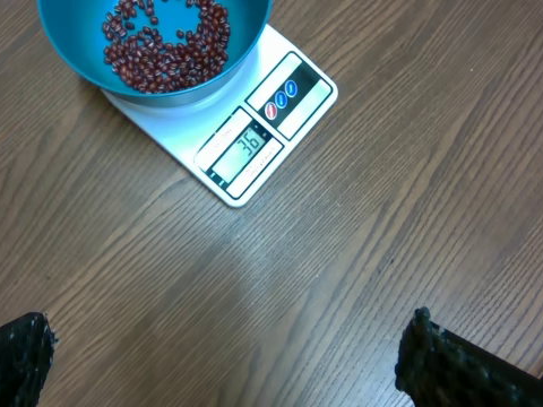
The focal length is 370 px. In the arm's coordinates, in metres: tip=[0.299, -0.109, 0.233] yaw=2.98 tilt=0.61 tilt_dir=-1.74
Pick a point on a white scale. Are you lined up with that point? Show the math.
White scale: pixel (231, 135)
Spot straight below the gripper: (227, 282)
Error right in the image ≈ 0.003 m
Error up in the image ≈ 0.131 m
Image right, in the arm's axes = (cos(yaw), sin(yaw)) = (cos(2.98), sin(2.98)) = (-0.987, 0.161)
Image up, in the arm's axes = (-sin(yaw), cos(yaw)) = (-0.161, -0.987)
Move = error right × image right + error up × image up = 0.003 × (-0.987, 0.161) + 0.131 × (-0.161, -0.987) = (-0.024, -0.129) m
New position = tip + move = (0.299, -0.109) + (-0.024, -0.129) = (0.275, -0.238) m
Distance to move = √((-0.024)² + (-0.129)²) = 0.131 m
Lined up (within 0.02 m)? 0.131 ≥ 0.02, so no
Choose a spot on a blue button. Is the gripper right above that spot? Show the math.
Blue button: pixel (291, 86)
Spot straight below the gripper: (227, 282)
Error right in the image ≈ 0.058 m
Error up in the image ≈ 0.180 m
Image right, in the arm's axes = (cos(yaw), sin(yaw)) = (cos(2.98), sin(2.98)) = (-0.987, 0.161)
Image up, in the arm's axes = (-sin(yaw), cos(yaw)) = (-0.161, -0.987)
Move = error right × image right + error up × image up = 0.058 × (-0.987, 0.161) + 0.180 × (-0.161, -0.987) = (-0.086, -0.168) m
New position = tip + move = (0.299, -0.109) + (-0.086, -0.168) = (0.213, -0.277) m
Distance to move = √((-0.086)² + (-0.168)²) = 0.189 m
Lined up (within 0.02 m)? 0.189 ≥ 0.02, so no
